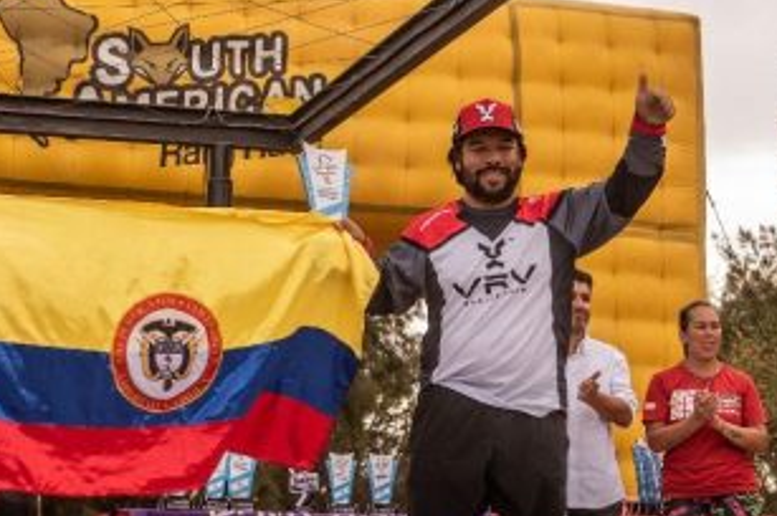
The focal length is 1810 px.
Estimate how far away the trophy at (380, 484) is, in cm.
993.8
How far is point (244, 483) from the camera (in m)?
9.430
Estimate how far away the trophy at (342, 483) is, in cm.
963.3
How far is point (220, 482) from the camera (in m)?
9.398
